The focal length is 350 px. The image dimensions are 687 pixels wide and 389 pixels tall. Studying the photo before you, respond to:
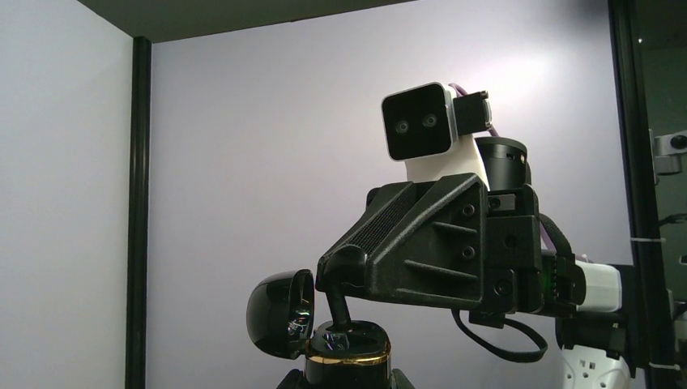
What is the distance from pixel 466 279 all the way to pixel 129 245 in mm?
845

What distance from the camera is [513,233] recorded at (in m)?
0.187

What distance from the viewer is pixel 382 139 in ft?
2.367

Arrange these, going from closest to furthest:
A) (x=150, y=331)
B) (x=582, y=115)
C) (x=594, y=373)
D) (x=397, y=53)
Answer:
(x=594, y=373) → (x=582, y=115) → (x=397, y=53) → (x=150, y=331)

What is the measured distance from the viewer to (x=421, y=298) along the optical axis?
14.7cm

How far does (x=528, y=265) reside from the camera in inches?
7.00

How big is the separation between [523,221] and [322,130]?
1.978ft

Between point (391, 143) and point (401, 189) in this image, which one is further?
point (391, 143)

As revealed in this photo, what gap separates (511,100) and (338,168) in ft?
1.187

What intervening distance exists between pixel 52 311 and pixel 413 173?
2.432 ft

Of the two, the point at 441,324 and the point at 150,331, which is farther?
the point at 150,331

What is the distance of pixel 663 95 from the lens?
588 millimetres

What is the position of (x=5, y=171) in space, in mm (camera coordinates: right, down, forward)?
(-555, -42, 568)

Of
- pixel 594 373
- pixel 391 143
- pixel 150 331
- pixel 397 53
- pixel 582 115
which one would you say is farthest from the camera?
pixel 150 331

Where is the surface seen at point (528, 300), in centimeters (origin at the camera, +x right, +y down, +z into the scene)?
(9.4, 5.3, 18.1)

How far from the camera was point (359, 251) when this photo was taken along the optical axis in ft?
0.429

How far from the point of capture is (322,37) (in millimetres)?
772

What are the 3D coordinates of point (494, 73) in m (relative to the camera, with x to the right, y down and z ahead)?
(0.289, -0.242, 0.684)

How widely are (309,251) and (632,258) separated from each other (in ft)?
1.924

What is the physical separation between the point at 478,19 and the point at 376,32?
206mm

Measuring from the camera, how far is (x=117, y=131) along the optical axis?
784 mm

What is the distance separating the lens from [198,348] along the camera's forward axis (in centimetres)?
76.6

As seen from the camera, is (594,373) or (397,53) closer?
(594,373)
